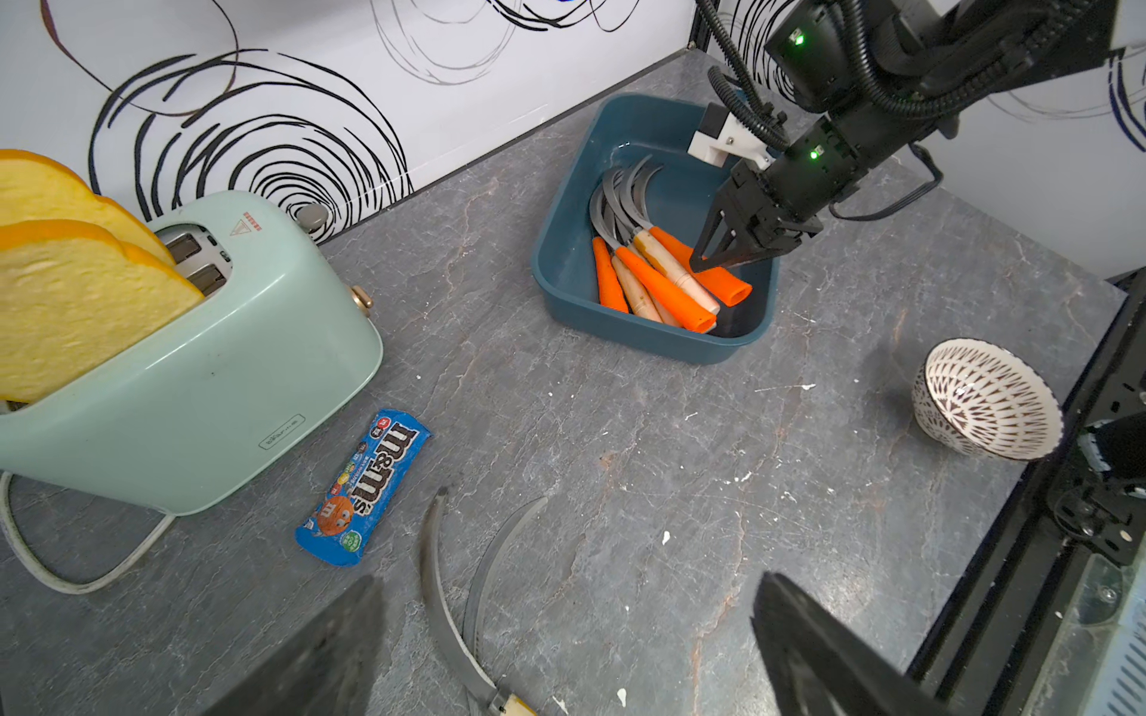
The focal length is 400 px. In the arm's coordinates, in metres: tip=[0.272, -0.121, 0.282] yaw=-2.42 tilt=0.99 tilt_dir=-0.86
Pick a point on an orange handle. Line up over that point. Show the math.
Orange handle: pixel (730, 289)
Going straight down, the gripper lands at: (565, 602)
Gap right in the picture ≈ 0.169 m
Gap up in the picture ≈ 0.264 m
Picture right, in the arm's axes = (cos(yaw), sin(yaw)) = (cos(-2.42), sin(-2.42)) = (-0.751, -0.661)
Picture up, in the arm's axes = (-sin(yaw), cos(yaw)) = (0.661, -0.751)
Move = gap right · picture right + gap up · picture up = 0.169 · (-0.751, -0.661) + 0.264 · (0.661, -0.751) = (0.048, -0.310) m
Target = tip + move = (0.272, -0.121) + (0.048, -0.310) = (0.320, -0.431) m
Distance to move = √(0.048² + (-0.310)²) = 0.314 m
Lined up before moving (within 0.02 m)? 0.314 ≥ 0.02, so no
